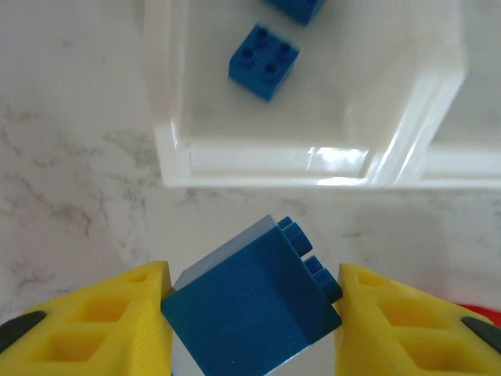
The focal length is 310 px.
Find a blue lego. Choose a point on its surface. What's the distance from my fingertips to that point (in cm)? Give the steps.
Where the fingertips would meet: pixel (252, 282), depth ≈ 9.5 cm
Blue lego: pixel (252, 313), depth ≈ 8.2 cm
Ahead = object depth - fingertip depth = 8.2 - 9.5 = -1.3 cm
Right of the fingertips ≈ 0.0 cm
Down from the fingertips ≈ 0.5 cm
Distance = sqrt(ahead^2 + right^2 + down^2) = sqrt((-1.3)^2 + 0.0^2 + 0.5^2) = 1.4 cm
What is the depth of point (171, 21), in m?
0.121
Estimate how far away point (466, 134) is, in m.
0.209
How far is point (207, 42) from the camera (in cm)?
20.1
